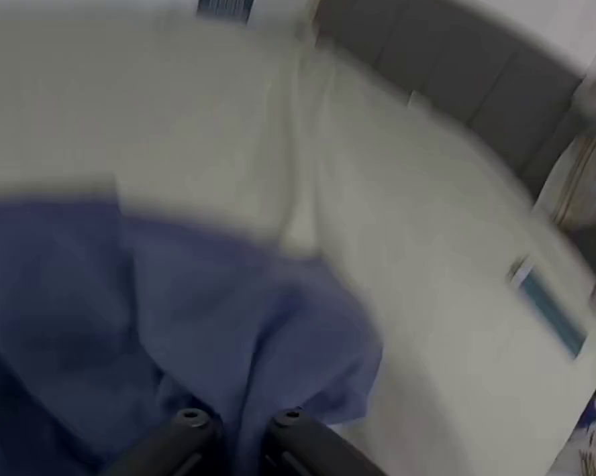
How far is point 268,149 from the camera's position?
0.45 m

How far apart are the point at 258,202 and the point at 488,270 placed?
0.32 meters

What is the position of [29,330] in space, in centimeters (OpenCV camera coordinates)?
(-13.9, 5.1, 16.3)

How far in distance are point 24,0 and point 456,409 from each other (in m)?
1.13

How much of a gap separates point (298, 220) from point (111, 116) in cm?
24.5

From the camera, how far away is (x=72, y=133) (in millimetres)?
343

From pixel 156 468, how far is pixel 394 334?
292 millimetres

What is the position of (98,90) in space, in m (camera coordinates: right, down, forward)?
(-0.249, -0.190, 0.419)

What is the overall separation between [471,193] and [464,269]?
20.5 centimetres

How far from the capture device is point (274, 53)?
74.7 centimetres

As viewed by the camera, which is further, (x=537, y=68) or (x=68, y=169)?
(x=537, y=68)

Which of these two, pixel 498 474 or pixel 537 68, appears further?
pixel 537 68

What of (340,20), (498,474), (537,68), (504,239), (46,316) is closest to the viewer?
(46,316)

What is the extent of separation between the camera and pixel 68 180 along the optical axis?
11.67 inches

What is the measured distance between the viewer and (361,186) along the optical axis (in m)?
0.48

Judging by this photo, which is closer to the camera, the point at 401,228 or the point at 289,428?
the point at 289,428

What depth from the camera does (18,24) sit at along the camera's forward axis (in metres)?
0.49

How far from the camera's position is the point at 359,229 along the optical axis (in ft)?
1.37

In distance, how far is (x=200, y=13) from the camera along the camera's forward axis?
2.949 ft

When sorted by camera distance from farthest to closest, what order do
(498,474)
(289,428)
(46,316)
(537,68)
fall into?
(537,68) → (498,474) → (46,316) → (289,428)

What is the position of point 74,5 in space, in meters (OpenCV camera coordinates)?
(-0.491, -0.537, 0.660)

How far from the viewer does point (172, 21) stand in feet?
2.44

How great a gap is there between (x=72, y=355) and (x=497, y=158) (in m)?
0.79
